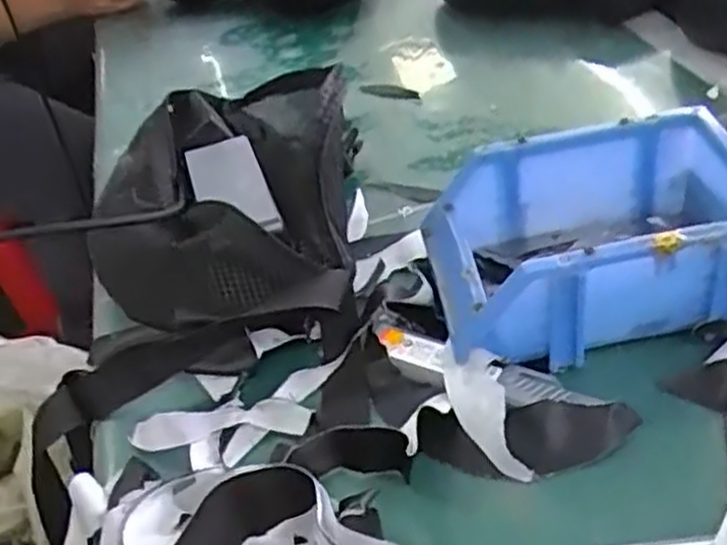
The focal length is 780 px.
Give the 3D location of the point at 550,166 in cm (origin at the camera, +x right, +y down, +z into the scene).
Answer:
(11.5, -6.5, 47.5)

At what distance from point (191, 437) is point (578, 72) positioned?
1.856ft

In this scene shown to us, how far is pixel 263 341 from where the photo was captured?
0.47 meters

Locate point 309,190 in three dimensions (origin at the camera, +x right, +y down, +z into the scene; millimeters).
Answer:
(-35, -54, 510)

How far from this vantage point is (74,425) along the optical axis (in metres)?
0.45

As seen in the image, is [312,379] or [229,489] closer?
[229,489]

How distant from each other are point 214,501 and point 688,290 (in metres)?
0.27

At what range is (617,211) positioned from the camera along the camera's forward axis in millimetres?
505

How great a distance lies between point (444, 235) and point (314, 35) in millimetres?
472

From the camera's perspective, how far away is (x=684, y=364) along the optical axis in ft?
1.36

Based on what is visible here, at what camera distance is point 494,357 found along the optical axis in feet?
1.37

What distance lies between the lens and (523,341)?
0.41 m

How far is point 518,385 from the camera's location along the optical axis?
41.0cm

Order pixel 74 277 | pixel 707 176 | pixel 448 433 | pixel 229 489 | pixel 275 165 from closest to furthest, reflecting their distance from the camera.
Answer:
pixel 229 489 → pixel 448 433 → pixel 707 176 → pixel 275 165 → pixel 74 277

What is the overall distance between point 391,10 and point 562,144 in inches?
21.11

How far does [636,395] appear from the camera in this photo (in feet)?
1.33

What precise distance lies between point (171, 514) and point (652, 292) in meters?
0.27

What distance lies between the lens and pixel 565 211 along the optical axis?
0.50 metres

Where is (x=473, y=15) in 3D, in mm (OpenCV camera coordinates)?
(118, -275, 831)

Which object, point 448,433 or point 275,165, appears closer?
point 448,433

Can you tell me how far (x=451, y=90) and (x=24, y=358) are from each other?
82.7 cm

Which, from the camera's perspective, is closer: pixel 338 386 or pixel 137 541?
pixel 137 541

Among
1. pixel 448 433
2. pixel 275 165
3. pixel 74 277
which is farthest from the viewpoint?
pixel 74 277
